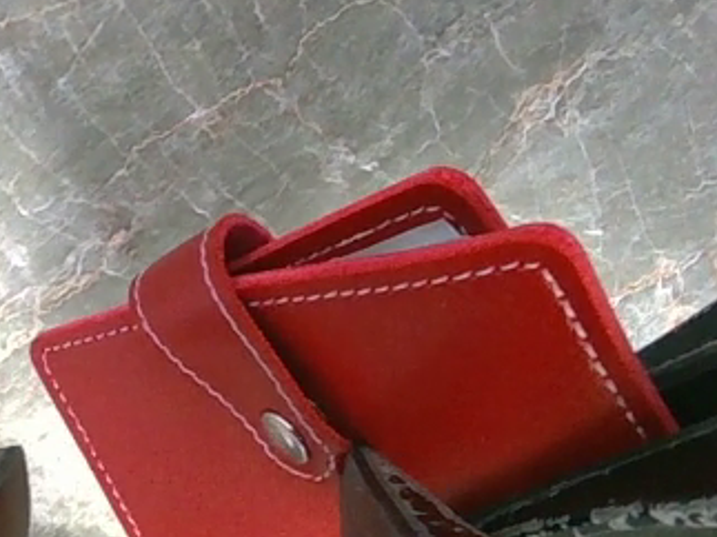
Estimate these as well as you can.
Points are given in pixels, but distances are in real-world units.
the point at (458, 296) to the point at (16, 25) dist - 143 millimetres.
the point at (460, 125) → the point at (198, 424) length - 120 millimetres.
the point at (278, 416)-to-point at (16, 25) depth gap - 73 millimetres.
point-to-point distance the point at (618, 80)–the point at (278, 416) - 149 millimetres.
